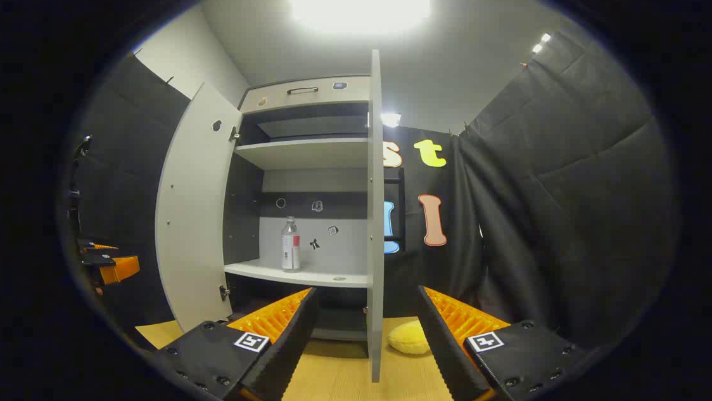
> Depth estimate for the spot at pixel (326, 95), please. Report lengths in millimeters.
approx. 644 mm
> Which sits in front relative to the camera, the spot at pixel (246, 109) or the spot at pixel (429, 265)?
the spot at pixel (246, 109)
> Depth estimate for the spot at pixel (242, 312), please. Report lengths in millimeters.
approx. 551 mm
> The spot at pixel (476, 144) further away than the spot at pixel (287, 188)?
yes
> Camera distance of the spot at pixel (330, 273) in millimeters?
approx. 642 mm
